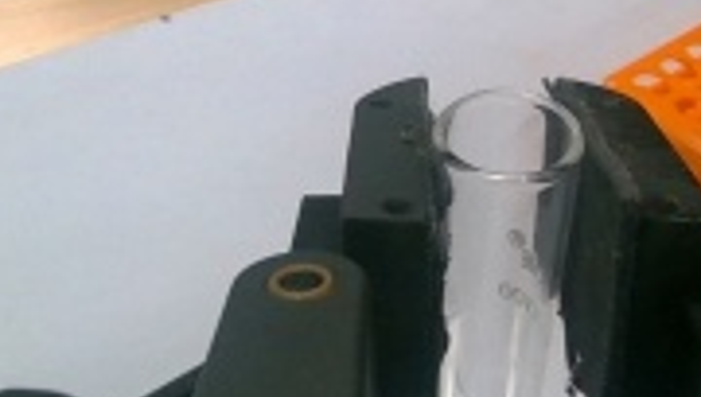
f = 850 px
> Estimate the distance between the camera and point (130, 29). Measure in inches. Roughly is fine. Number only.
18
> Distance, point (488, 231) to point (17, 87)? Measure in inches. Roughly is fine. Number only.
15
> point (621, 309) or point (184, 313) nearer to camera
point (621, 309)
> what is distance between point (465, 352) and point (130, 29)
Measure in inches. Roughly is fine. Number only.
16
